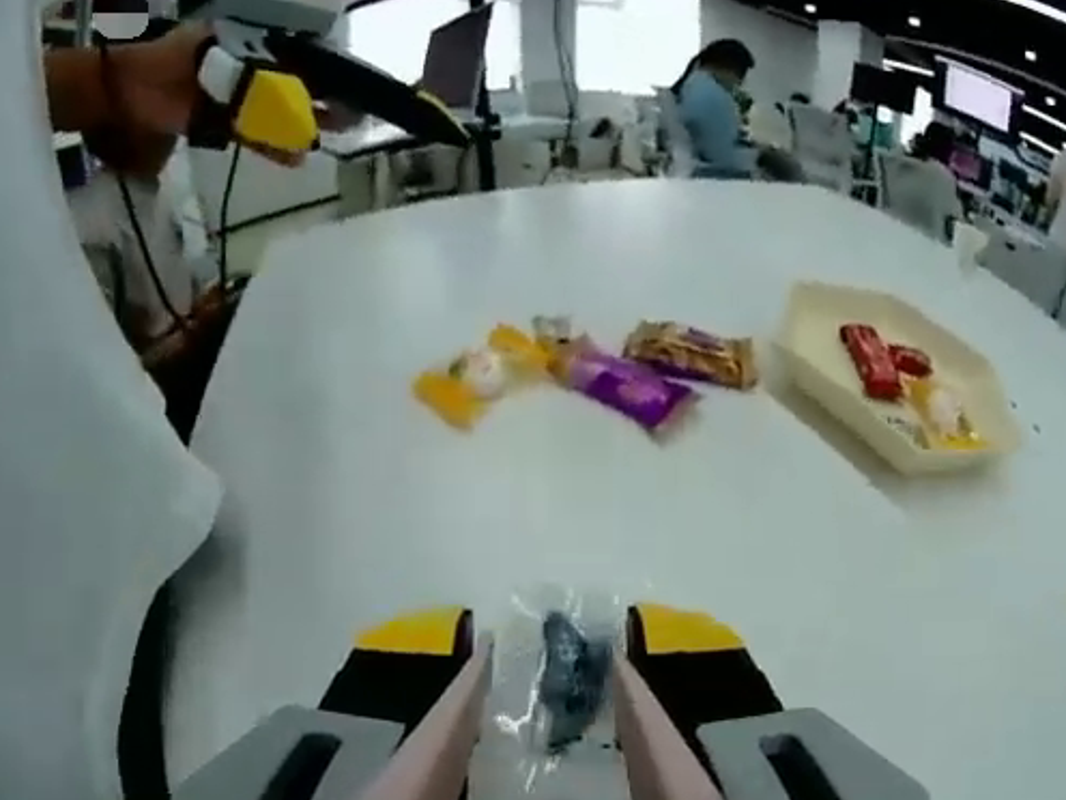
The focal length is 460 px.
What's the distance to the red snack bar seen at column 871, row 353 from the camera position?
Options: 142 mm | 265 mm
265 mm
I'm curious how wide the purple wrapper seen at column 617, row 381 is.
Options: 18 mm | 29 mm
29 mm
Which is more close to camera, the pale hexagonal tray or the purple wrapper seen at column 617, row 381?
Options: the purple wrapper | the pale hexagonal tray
the purple wrapper
